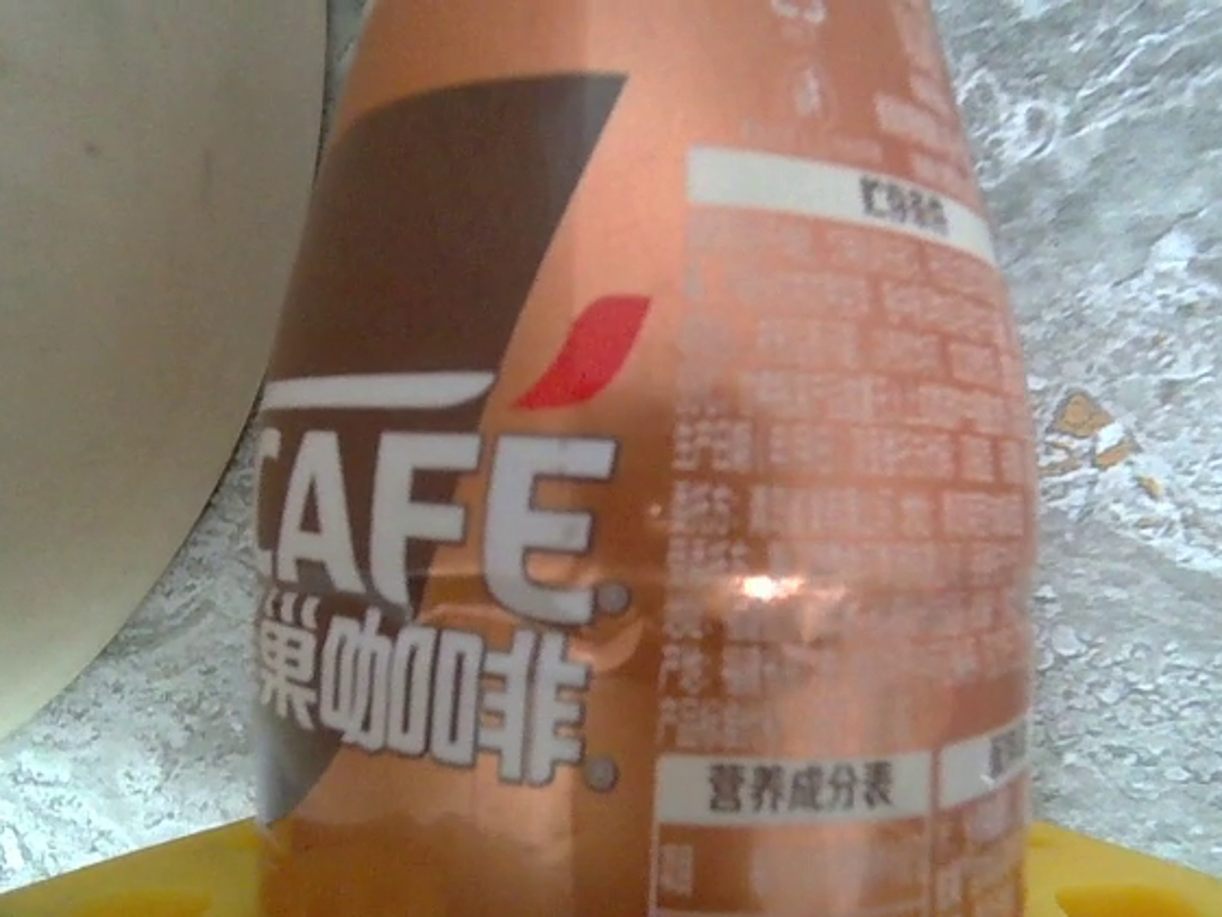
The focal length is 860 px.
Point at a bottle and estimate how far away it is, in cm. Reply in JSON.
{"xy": [645, 510], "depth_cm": 5.1}
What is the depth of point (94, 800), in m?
0.115
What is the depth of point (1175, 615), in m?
0.092
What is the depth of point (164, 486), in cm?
9.4
